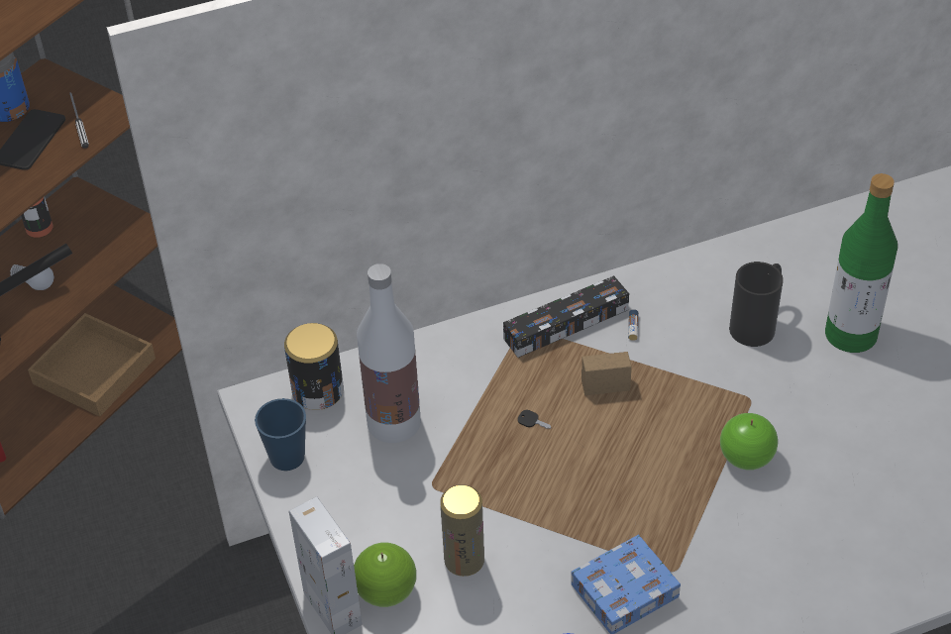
Work out how long the mug seen at (756, 303) is. A rough figure will do. Don't use digits. -> Twelve centimetres
Determine the physical width of the can seen at (463, 530). A rough figure will do. Don't use digits. -> Five centimetres
Jaw opening for the box seen at (606, 372)? A rough figure will do. Don't use digits. -> Seven centimetres
Tell me if the mug seen at (756, 303) would slide into a 10 centimetres opening without touching the sides. True or false? -> True
The bottle seen at (387, 364) less wide than 20 centimetres? True or false? -> True
